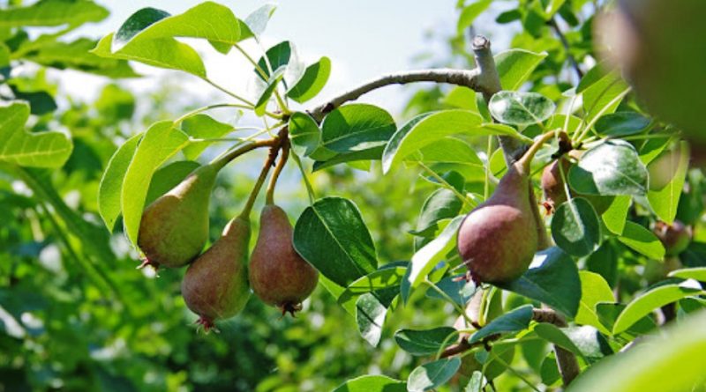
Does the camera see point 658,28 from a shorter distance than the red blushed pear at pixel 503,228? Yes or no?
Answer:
yes
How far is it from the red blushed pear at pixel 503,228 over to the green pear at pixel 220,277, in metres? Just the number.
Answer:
0.200
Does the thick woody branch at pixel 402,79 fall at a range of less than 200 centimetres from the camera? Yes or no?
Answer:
yes
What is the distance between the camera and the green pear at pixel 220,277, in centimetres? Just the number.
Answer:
83.8
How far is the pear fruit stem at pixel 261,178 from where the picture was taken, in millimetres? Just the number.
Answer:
854
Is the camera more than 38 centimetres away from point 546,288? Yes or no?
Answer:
yes
